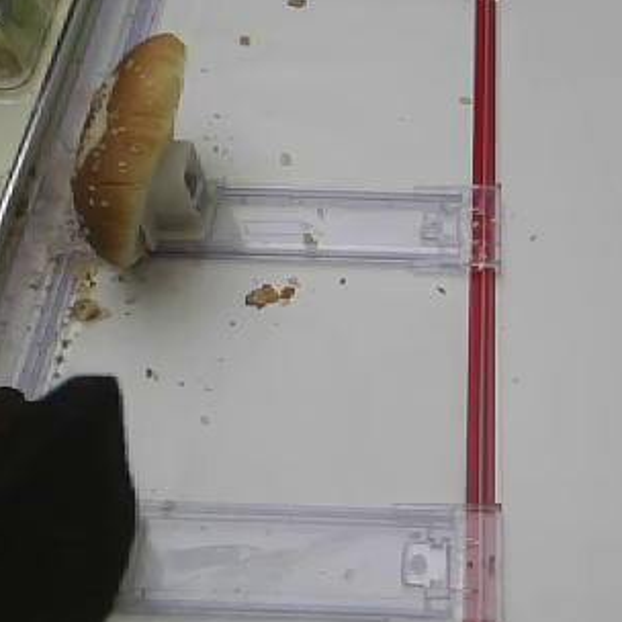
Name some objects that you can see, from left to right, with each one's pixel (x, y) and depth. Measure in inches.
bread crumb: [82, 309], 15.1 in
round brown object: [127, 129], 13.2 in
bread crumb: [264, 295], 15.3 in
clear plastic rail: [432, 228], 16.1 in

